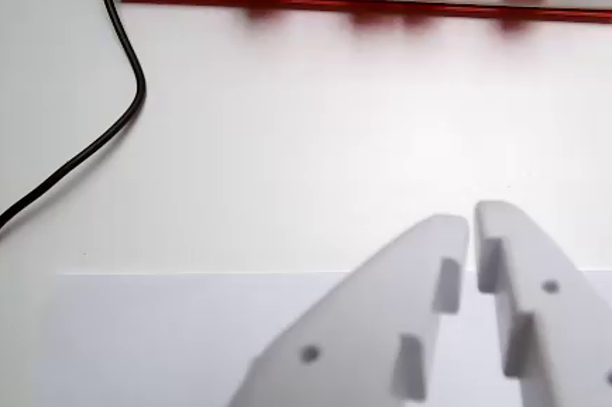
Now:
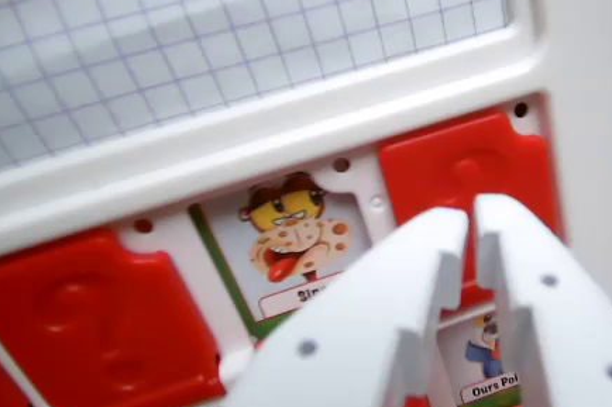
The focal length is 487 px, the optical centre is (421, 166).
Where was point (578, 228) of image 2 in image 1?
out of view
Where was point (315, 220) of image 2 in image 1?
out of view
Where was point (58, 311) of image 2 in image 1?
out of view
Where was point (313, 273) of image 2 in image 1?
out of view
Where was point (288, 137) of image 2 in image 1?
out of view
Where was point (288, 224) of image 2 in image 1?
out of view
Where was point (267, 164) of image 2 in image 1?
out of view
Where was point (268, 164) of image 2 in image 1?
out of view
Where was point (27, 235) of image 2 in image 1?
out of view
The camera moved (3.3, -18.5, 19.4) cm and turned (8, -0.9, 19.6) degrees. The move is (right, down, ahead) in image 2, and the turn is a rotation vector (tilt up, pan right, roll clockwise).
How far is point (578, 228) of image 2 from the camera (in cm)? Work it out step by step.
In image 1: out of view, so can't triangulate
Depth ≈ 8.6 cm
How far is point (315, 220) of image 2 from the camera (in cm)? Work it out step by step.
In image 1: out of view, so can't triangulate
Depth ≈ 8.4 cm
